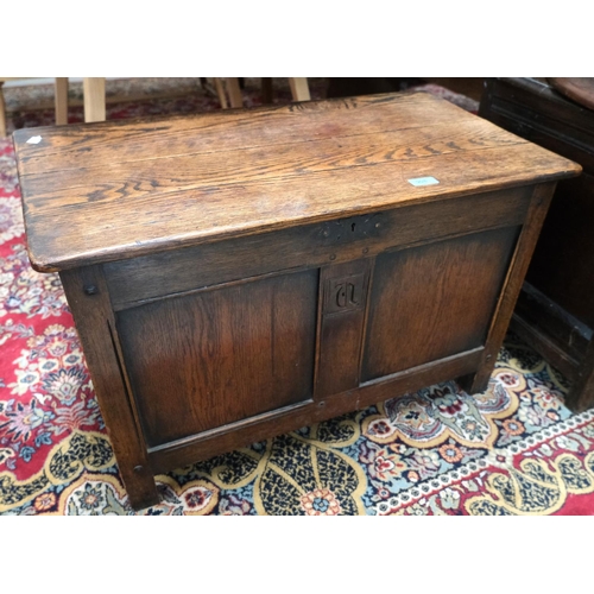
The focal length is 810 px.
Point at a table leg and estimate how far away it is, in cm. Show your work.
Pixel: (61, 101)
Edges: (61, 79), (61, 125)
Size in pixels = 125 - 79 = 46 px
True size ~ 12.9 cm
Distance = focal length * true size / size in pixels = 810 * 12.9 / 46 = 227.2 cm
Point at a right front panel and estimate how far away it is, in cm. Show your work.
Pixel: (434, 301)
Edges: (361, 367), (517, 227)
Size in pixels = sqrt((517 - 361)**2 + (367 - 227)**2) = 210 px
True size ~ 32.6 cm
Distance = focal length * true size / size in pixels = 810 * 32.6 / 210 = 125.7 cm
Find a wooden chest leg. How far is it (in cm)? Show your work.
Pixel: (109, 380)
Edges: (79, 269), (145, 506)
Size in pixels = sqrt((145 - 79)**2 + (506 - 269)**2) = 246 px
True size ~ 32.8 cm
Distance = focal length * true size / size in pixels = 810 * 32.8 / 246 = 108.0 cm
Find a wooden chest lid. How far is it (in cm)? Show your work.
Pixel: (256, 174)
Edges: (23, 197), (574, 164)
Size in pixels = sqrt((574 - 23)**2 + (197 - 164)**2) = 552 px
True size ~ 78.4 cm
Distance = focal length * true size / size in pixels = 810 * 78.4 / 552 = 115.0 cm
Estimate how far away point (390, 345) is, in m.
1.280
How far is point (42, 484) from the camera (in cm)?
128.5
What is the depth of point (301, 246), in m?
1.087
